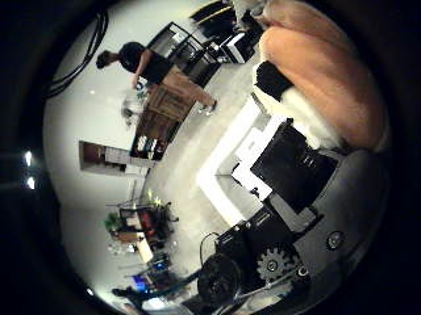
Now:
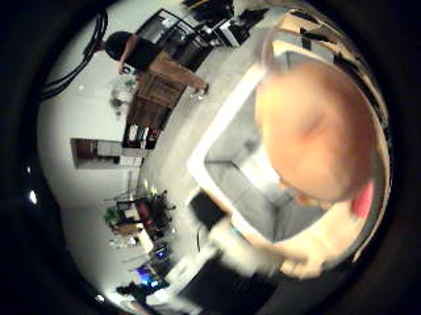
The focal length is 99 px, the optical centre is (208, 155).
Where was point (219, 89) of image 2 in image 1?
[226, 106]
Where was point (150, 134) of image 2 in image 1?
[158, 146]
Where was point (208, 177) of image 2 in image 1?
[220, 188]
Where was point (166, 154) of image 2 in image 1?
[173, 166]
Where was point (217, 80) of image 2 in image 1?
[225, 97]
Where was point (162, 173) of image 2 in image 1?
[167, 185]
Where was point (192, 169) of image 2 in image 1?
[201, 181]
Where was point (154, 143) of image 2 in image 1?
[161, 155]
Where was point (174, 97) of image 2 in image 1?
[183, 112]
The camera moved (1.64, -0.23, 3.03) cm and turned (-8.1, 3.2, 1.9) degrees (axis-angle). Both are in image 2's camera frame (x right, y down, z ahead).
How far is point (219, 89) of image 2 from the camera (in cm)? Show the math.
In image 1: (226, 106)
Lens distortion: too large to triangulate
Depth by eye ≈ 127.1 cm
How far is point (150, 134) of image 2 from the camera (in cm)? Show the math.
In image 1: (158, 146)
Lens distortion: too large to triangulate
Depth by eye ≈ 210.9 cm
